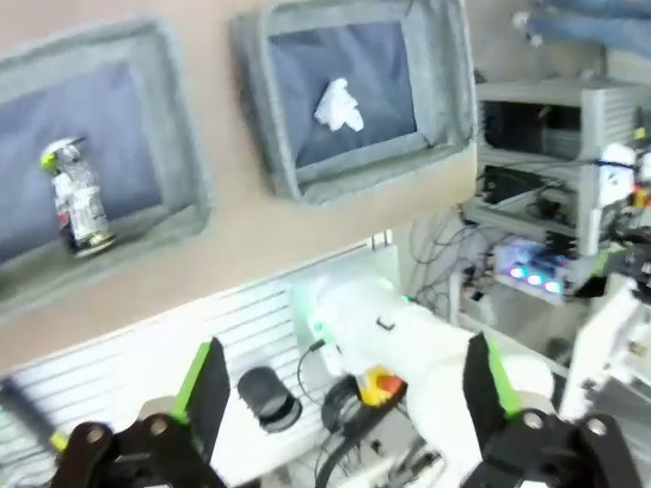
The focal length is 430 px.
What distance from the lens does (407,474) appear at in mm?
898

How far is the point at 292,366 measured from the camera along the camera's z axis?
0.80 m

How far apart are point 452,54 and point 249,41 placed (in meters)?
0.29

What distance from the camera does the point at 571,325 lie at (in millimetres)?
3220

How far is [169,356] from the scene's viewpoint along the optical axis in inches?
26.03

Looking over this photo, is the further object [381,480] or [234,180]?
[381,480]

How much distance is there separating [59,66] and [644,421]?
3.63m

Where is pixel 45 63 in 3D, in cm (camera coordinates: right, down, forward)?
(-26.9, -17.3, 33.1)

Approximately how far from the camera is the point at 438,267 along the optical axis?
2.08 metres

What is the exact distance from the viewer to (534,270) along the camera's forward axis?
7.134 feet

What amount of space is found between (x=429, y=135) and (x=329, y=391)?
1.815 feet

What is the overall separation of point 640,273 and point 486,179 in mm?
1612

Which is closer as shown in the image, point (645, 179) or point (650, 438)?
point (645, 179)

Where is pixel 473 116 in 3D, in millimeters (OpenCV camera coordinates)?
(201, -172, 548)

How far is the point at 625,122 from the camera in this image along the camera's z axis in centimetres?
137.4

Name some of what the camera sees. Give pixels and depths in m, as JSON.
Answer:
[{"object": "dark can", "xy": [72, 193], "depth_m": 0.355}, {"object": "paper wad", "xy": [339, 104], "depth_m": 0.501}]

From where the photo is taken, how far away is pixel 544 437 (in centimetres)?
8.7
